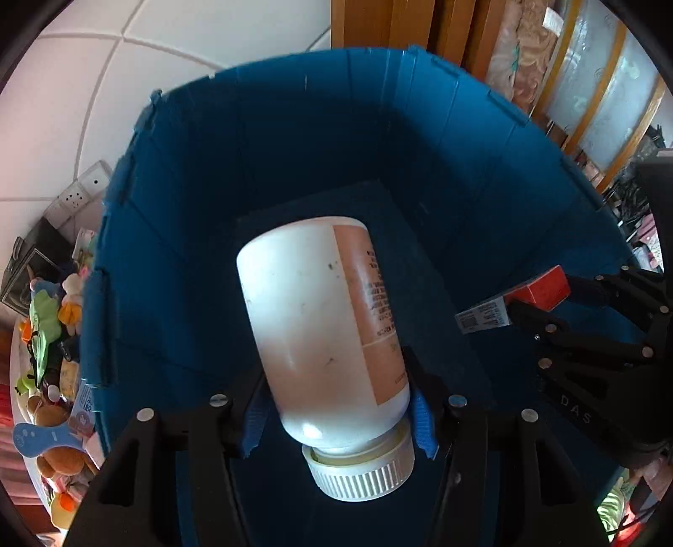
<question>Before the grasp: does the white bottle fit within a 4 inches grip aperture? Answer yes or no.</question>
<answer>yes</answer>
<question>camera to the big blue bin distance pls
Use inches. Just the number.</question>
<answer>14.6</answer>
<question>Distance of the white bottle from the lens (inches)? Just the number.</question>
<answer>3.1</answer>
